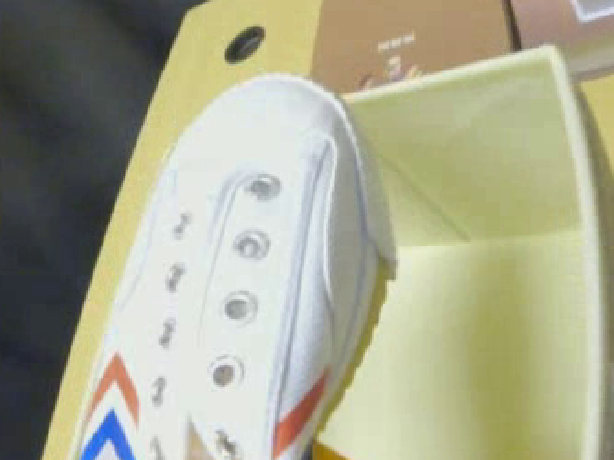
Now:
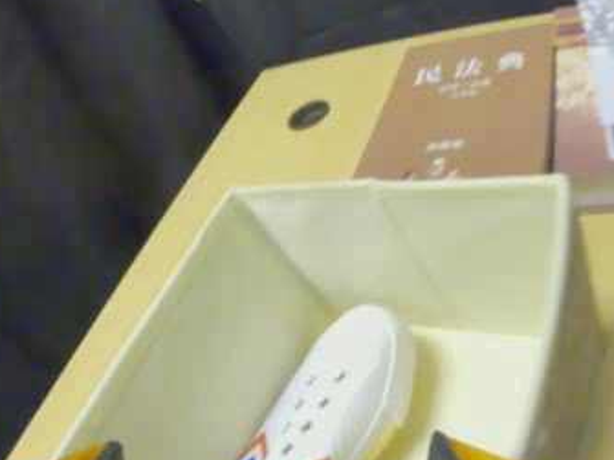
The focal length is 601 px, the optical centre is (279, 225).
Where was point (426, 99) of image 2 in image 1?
[363, 0]
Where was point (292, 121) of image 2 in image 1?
[229, 55]
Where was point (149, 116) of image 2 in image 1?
[83, 89]
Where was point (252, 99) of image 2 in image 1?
[182, 43]
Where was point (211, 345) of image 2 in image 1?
hidden
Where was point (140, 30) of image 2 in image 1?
[47, 4]
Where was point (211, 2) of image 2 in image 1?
out of view
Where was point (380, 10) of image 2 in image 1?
out of view
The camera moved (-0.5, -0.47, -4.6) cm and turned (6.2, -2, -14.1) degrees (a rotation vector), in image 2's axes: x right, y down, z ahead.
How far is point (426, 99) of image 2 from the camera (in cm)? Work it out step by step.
Same point in image 1: (363, 0)
Lens distortion: too large to triangulate
Depth by eye ≈ 55.8 cm
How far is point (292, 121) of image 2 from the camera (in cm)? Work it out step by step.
Same point in image 1: (229, 55)
Lens distortion: too large to triangulate
Depth by eye ≈ 75.4 cm
